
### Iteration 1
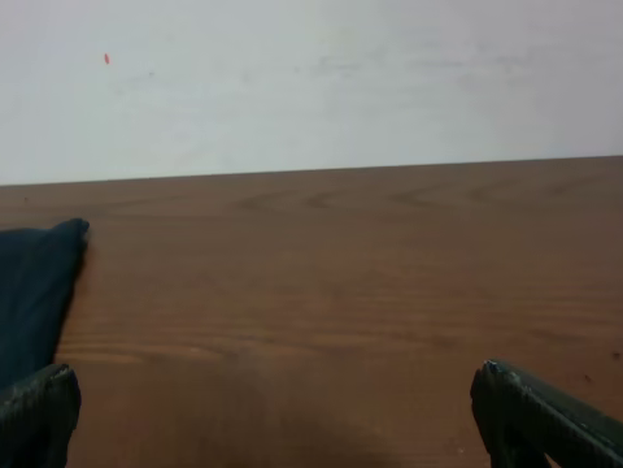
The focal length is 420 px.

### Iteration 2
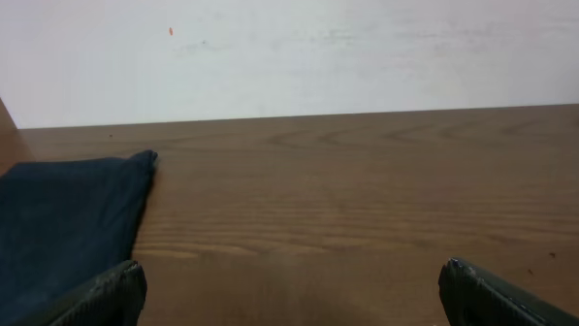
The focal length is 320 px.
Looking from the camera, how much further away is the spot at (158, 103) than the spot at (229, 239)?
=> ~27.3 cm
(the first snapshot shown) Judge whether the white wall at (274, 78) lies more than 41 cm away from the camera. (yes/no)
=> yes
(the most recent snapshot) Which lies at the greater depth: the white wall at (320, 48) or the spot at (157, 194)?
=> the white wall at (320, 48)
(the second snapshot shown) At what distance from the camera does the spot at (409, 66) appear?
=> ~57.8 cm
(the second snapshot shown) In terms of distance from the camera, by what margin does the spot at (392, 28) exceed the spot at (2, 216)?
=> ~17.4 cm
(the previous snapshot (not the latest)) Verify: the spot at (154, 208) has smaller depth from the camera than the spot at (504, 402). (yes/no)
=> no
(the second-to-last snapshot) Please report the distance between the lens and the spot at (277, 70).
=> ~55.3 cm
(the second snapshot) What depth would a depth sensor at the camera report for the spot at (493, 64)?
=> ~57.7 cm
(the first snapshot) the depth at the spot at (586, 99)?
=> ~61.9 cm
